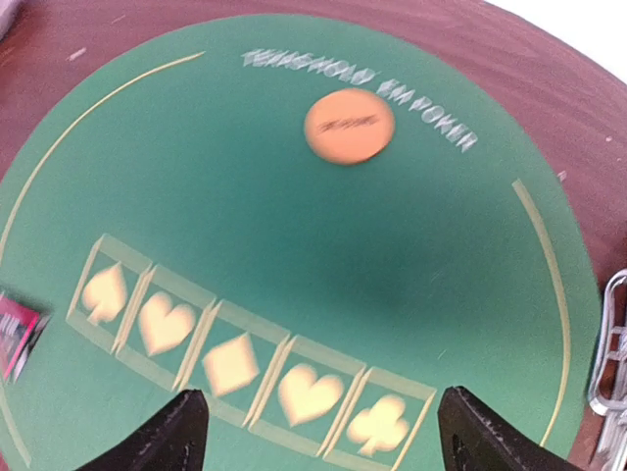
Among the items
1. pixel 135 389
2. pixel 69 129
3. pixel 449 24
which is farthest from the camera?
pixel 449 24

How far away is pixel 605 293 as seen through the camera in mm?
176

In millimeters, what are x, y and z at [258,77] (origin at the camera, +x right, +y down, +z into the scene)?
(-40, -104, 202)

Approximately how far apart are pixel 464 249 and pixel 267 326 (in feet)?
0.396

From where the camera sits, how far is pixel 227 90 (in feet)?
0.655

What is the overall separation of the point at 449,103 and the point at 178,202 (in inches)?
7.30

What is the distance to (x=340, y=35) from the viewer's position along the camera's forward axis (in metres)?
0.211

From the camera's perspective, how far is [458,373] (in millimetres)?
169

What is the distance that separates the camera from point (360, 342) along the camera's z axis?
6.77 inches

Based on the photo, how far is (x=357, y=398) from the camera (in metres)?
0.166

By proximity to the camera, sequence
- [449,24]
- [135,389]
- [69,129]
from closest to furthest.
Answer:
[135,389] → [69,129] → [449,24]

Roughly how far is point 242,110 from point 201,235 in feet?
0.269

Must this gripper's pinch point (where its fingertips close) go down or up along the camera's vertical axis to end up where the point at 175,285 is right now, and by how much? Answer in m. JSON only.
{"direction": "up", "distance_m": 0.025}

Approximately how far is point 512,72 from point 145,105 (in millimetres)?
279

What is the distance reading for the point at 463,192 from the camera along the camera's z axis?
0.190 metres

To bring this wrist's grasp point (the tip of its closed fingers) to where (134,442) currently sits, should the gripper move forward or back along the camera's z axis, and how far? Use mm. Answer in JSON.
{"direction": "back", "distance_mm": 32}

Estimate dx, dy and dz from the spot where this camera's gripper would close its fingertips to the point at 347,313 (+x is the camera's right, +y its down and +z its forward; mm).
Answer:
(14, -11, 83)

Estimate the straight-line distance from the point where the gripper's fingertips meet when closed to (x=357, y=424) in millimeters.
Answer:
90

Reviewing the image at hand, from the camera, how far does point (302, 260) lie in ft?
0.590

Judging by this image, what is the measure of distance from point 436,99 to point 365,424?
8.13 inches

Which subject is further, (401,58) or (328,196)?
(401,58)

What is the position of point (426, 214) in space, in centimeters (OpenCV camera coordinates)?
(6.3, -1.1, 18.6)

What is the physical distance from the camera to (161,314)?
0.172 metres

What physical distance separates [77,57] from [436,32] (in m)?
0.305

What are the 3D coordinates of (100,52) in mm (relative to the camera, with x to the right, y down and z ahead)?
(-185, -153, 211)

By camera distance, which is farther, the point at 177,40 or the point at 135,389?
the point at 177,40

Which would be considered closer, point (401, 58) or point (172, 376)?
point (172, 376)
